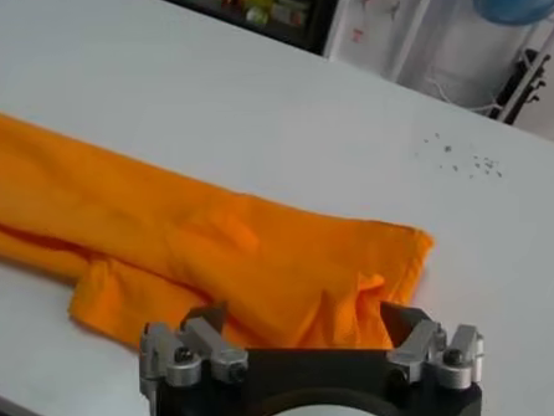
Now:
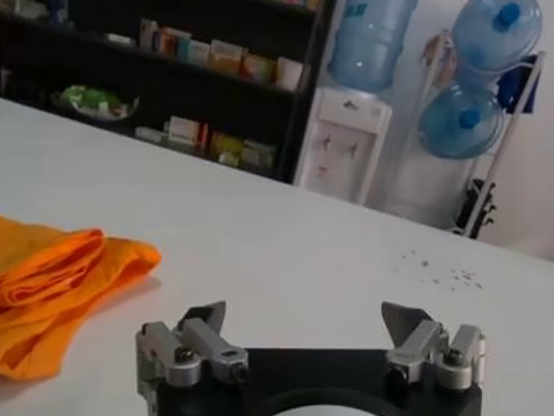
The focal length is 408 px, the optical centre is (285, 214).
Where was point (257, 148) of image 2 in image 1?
[289, 4]
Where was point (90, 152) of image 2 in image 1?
[105, 13]
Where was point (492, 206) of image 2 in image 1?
[541, 82]
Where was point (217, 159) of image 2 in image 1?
[244, 17]
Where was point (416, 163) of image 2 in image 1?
[465, 27]
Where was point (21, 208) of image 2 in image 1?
[43, 78]
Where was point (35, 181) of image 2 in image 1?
[53, 48]
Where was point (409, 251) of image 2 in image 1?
[434, 135]
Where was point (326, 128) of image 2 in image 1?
out of view
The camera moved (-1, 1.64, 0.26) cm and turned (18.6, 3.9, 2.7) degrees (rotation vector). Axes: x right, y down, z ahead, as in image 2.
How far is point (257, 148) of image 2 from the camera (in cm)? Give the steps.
Match in image 1: (289, 4)
Lens distortion: small
With the camera's turn undone = (289, 4) rotated by (-18.6, -3.9, -2.7) degrees = (256, 152)
Disparity in y = 152 - 148 = 4 px, too small to triangulate
Depth by eye ≈ 191.4 cm
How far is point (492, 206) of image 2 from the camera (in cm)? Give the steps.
Match in image 1: (541, 82)
Lens distortion: small
With the camera's turn undone = (541, 82) rotated by (-18.6, -3.9, -2.7) degrees = (489, 211)
Disparity in y = 211 - 206 = 5 px, too small to triangulate
Depth by eye ≈ 174.7 cm
